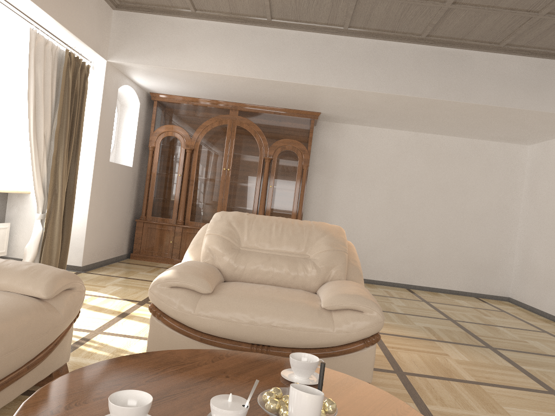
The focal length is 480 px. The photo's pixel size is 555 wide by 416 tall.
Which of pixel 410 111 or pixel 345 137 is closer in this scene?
pixel 410 111

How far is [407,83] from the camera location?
16.7 ft

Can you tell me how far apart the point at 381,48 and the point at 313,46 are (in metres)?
0.73

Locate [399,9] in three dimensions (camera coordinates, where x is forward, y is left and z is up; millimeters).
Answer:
(4408, -1116, 1822)

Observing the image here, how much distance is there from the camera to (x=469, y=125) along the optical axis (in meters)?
6.20

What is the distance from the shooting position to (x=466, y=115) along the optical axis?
5649 mm

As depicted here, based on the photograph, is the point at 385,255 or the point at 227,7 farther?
the point at 385,255

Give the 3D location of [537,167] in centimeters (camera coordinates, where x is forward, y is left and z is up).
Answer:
(669, -362, 57)

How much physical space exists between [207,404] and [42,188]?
3797 millimetres

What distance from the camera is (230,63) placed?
5.14 m

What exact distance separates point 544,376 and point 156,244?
482 centimetres

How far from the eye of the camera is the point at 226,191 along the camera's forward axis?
6.59 metres

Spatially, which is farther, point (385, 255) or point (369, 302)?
point (385, 255)

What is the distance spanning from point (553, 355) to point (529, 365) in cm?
60

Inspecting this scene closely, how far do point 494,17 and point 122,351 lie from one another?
412 centimetres

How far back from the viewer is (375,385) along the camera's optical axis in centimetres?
282

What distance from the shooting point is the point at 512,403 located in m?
2.81

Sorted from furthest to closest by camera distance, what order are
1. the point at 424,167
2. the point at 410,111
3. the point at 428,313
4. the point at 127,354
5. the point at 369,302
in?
the point at 424,167 > the point at 410,111 > the point at 428,313 > the point at 127,354 > the point at 369,302

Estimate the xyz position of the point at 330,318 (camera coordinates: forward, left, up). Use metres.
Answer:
(2.61, -0.29, -0.60)

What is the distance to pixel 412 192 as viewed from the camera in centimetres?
707

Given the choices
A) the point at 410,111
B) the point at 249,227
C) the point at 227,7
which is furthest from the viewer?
the point at 410,111

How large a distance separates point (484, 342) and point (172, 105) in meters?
4.82

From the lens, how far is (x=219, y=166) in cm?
660
